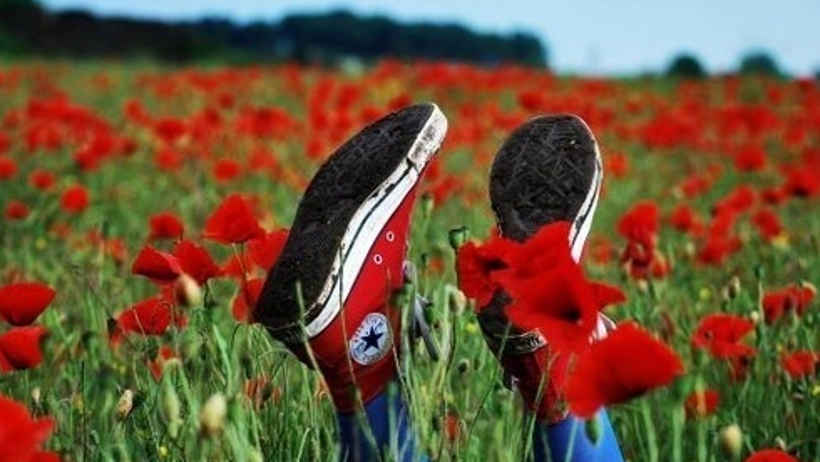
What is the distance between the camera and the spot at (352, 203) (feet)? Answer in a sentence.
The camera's distance to the spot at (352, 203) comes out to 4.7 feet.
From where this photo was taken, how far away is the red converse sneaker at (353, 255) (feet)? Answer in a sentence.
From the lens, the red converse sneaker at (353, 255) is about 4.6 feet away.
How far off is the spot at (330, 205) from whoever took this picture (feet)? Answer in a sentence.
From the lens, the spot at (330, 205) is about 4.7 feet away.
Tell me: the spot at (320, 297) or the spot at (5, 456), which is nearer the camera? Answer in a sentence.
In the comparison between the spot at (320, 297) and the spot at (5, 456), the closer to the camera is the spot at (5, 456).
